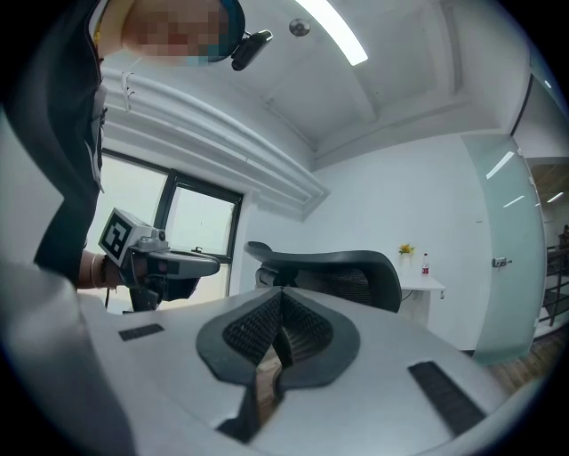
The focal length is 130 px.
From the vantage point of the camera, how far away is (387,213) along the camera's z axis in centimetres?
138.4

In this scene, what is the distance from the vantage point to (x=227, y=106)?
1.432 metres

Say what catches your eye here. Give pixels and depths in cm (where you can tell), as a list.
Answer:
- white worktop [427, 288]
- small bottle [426, 264]
- yellow flower [406, 250]: 110.5 cm

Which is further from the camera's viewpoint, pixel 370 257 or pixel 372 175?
pixel 372 175

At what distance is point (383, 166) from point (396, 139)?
0.585 m

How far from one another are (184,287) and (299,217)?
220.3 centimetres

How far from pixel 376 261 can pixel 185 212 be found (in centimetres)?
176.1

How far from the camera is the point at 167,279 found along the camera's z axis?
143 mm

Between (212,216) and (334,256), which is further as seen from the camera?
(212,216)

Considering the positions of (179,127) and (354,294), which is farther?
(179,127)

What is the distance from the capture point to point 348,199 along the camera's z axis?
180.9 centimetres

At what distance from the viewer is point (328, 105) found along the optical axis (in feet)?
5.847

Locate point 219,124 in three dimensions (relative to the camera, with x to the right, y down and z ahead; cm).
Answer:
(-58.5, -89.7, 99.4)

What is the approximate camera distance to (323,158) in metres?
2.404

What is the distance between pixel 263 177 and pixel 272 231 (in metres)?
0.762

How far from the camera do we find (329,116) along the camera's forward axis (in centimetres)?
197.8

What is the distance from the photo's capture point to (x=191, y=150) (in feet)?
3.862

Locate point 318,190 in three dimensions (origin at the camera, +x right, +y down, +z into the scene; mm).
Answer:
(548, -519, 2045)
